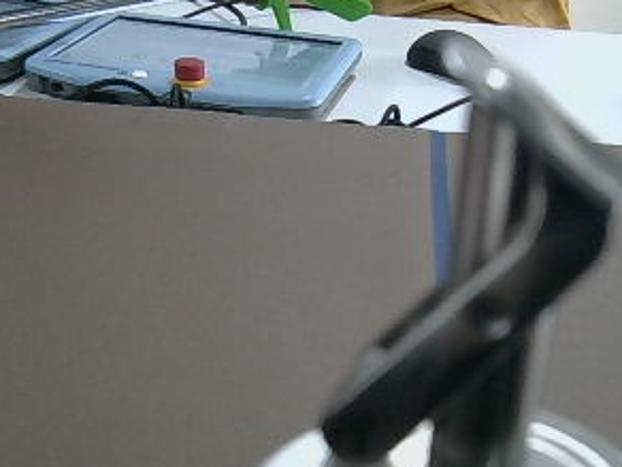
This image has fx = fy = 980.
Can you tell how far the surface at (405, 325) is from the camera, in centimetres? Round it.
13 cm
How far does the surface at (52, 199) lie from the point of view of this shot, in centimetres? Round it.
54 cm
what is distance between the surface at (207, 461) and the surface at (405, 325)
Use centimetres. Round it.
24 cm
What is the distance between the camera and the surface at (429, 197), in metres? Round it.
0.58 m
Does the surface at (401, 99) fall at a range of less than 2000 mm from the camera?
Yes
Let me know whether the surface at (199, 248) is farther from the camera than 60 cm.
No
